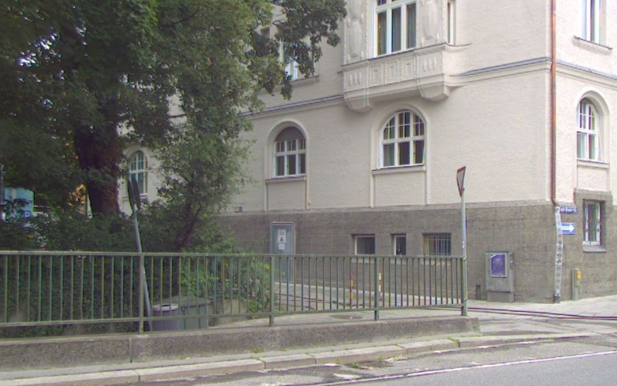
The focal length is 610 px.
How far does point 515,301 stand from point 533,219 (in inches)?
100.0

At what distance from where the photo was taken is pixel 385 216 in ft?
67.1

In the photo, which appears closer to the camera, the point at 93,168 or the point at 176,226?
the point at 93,168

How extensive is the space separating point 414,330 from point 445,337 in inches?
21.7

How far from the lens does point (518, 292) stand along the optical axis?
17495mm

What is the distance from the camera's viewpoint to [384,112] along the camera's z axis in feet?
69.2

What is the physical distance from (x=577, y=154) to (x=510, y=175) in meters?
2.43

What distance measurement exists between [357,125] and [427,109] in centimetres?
269

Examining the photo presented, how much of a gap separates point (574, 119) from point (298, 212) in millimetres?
9855

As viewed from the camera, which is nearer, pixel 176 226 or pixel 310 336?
pixel 310 336

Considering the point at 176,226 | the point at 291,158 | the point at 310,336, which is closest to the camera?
the point at 310,336

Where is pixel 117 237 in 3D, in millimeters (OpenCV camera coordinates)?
(-4388, 974, 13781)

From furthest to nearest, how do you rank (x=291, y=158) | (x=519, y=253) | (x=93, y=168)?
(x=291, y=158) > (x=519, y=253) > (x=93, y=168)

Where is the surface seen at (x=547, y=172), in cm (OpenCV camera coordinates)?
(686, -55, 1755)

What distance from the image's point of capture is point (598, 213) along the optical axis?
18957 mm

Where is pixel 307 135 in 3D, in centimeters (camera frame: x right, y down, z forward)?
(-3, -204, 2282)

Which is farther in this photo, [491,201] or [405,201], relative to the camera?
[405,201]

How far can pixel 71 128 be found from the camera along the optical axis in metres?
17.0

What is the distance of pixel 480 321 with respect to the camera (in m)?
12.6

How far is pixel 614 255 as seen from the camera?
1915 centimetres

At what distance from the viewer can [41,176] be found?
1381 cm

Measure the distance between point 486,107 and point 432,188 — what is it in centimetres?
289

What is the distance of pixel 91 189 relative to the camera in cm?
1700
